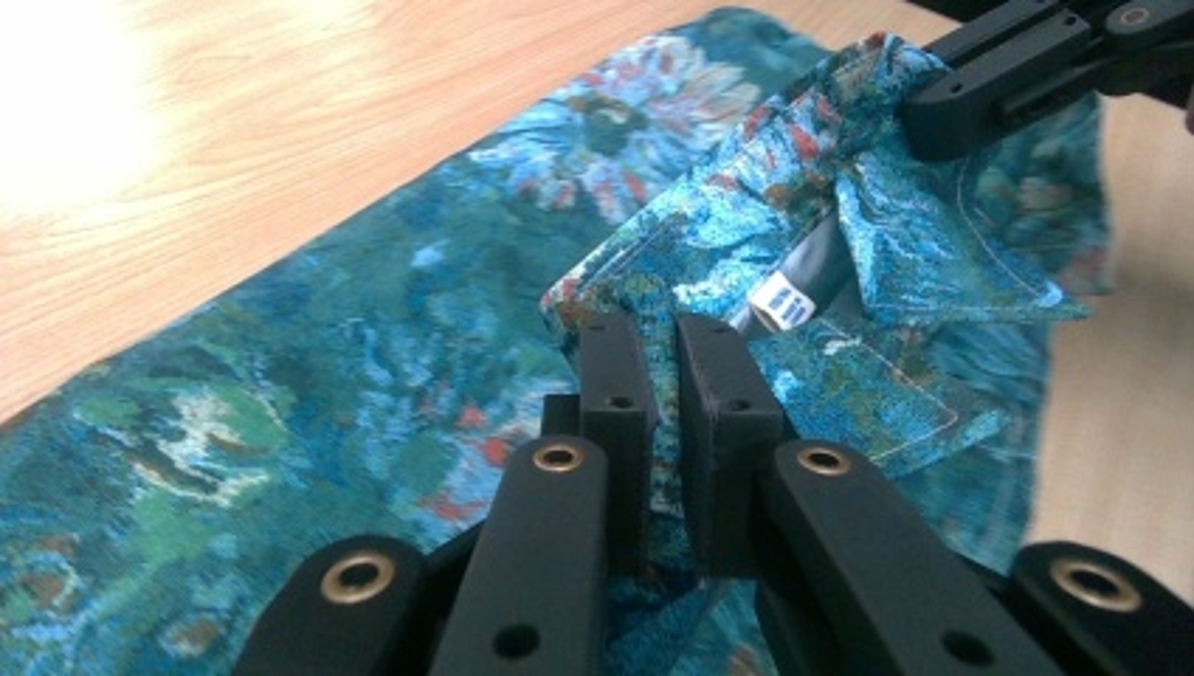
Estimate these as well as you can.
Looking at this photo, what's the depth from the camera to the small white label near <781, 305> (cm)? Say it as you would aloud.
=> thirteen centimetres
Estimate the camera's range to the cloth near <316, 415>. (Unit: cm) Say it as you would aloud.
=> sixteen centimetres
